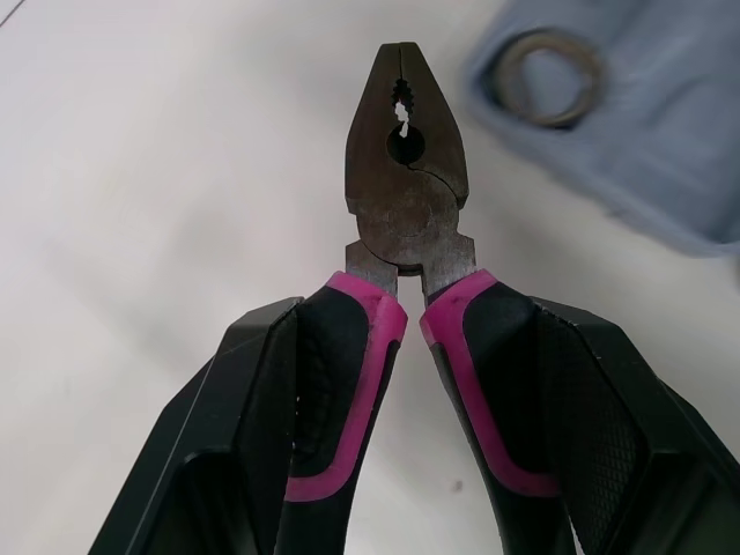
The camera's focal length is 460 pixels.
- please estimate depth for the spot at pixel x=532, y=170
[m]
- 0.182 m
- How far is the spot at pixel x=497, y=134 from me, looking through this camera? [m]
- 0.176 m
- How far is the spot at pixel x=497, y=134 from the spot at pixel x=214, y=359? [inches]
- 5.8 in
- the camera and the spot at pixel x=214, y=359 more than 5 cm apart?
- yes
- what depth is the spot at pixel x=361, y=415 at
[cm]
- 8.5 cm
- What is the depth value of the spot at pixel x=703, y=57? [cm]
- 18.1 cm
